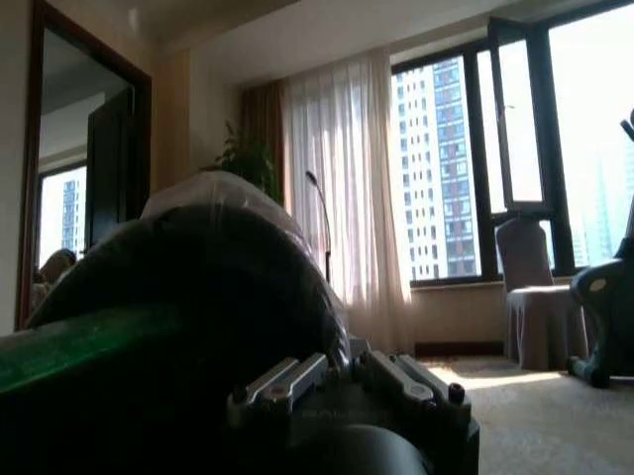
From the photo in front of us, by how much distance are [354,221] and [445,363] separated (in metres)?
1.287

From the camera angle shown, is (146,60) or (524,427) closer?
(524,427)

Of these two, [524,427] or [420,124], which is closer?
[524,427]

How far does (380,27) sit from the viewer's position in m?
2.964

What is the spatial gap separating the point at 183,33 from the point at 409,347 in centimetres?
290.2

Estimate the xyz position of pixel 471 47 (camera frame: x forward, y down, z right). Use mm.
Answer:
(3166, -1466, 1497)

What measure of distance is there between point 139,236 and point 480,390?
81.73 inches

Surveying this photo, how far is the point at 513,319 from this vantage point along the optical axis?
8.139ft

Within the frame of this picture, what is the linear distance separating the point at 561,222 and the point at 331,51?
243.3 centimetres

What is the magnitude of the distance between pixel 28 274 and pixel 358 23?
2.826m

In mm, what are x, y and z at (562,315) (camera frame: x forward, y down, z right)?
(2190, 365, 1663)

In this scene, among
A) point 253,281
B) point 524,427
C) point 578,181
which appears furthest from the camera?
point 578,181

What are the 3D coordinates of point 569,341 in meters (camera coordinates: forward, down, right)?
(2.164, 0.497, 1.691)

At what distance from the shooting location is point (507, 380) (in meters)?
2.031

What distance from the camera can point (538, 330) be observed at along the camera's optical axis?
87.87 inches

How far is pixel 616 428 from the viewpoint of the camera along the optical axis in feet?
4.210

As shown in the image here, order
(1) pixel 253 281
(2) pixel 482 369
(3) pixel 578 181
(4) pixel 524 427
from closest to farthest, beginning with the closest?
1. (1) pixel 253 281
2. (4) pixel 524 427
3. (2) pixel 482 369
4. (3) pixel 578 181

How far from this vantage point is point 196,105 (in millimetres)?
2920

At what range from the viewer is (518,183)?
2.926m

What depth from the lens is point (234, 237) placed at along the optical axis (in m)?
0.205

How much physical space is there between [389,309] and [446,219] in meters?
0.881

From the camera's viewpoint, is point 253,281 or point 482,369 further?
point 482,369

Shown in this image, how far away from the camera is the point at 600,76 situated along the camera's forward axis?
2822mm
